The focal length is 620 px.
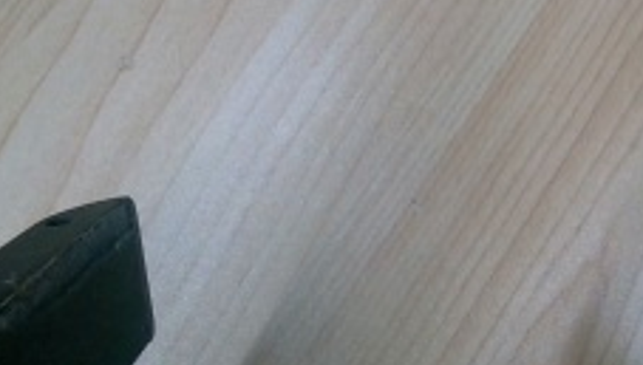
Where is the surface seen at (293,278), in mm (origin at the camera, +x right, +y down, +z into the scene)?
(-5, 19, 123)

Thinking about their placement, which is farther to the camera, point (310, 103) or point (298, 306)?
point (310, 103)

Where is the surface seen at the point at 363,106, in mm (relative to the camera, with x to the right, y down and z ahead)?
(10, -17, 139)

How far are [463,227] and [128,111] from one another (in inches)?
3.07

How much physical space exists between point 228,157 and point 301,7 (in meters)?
0.043

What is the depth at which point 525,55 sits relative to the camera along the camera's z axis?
14.0 centimetres

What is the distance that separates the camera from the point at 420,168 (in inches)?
5.15

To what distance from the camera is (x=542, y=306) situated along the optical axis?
115mm

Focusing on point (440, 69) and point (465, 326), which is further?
point (440, 69)

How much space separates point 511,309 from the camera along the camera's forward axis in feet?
0.379

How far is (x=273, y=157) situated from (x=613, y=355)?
80 mm

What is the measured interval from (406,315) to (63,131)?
8.5cm

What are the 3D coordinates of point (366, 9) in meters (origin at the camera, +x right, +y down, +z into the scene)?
(0.011, -0.041, 0.150)

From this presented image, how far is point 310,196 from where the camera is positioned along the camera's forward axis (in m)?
0.131

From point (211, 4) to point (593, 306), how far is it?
0.366 ft

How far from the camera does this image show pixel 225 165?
0.446 feet

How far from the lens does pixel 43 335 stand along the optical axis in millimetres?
68

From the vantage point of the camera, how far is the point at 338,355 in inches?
4.55

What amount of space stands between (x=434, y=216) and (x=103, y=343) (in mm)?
70

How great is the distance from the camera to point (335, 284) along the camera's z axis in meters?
0.122
